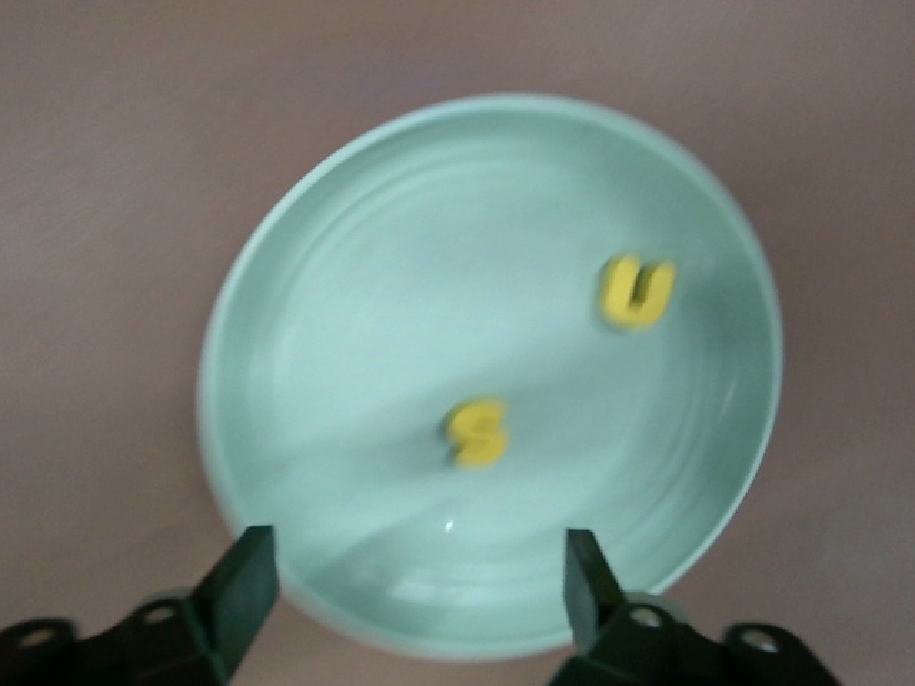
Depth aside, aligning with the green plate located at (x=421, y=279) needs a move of 0.3 cm to the left and 7.9 cm up.
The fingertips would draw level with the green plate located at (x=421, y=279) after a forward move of 3.9 cm.
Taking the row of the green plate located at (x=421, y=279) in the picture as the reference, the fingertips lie below it.
